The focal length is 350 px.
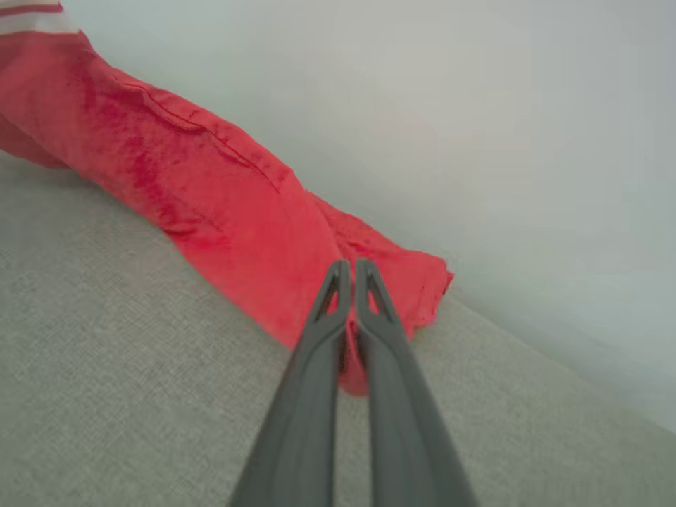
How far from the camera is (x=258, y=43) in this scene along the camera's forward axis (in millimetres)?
406

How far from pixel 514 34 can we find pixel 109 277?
0.356m

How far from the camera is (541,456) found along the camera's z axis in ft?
0.707

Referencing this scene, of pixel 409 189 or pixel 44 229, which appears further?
pixel 409 189

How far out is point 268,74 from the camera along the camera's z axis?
0.424 meters

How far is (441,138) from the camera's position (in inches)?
14.07

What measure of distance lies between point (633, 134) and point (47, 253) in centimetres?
44.9

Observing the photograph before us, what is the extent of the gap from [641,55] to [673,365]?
34.5 cm

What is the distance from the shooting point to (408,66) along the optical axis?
33.2cm

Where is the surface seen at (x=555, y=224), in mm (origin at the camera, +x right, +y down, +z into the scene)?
(227, -30, 349)

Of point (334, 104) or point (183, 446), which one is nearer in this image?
point (183, 446)

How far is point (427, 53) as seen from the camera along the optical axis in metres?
0.316

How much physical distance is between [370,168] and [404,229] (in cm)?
9.4

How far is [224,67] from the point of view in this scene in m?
0.455

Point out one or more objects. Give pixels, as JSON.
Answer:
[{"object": "garment", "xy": [217, 204]}]

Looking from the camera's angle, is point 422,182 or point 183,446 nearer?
point 183,446

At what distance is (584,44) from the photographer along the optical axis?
0.830 ft

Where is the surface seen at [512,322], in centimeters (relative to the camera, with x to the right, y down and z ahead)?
(23.6, 9.3, 45.9)
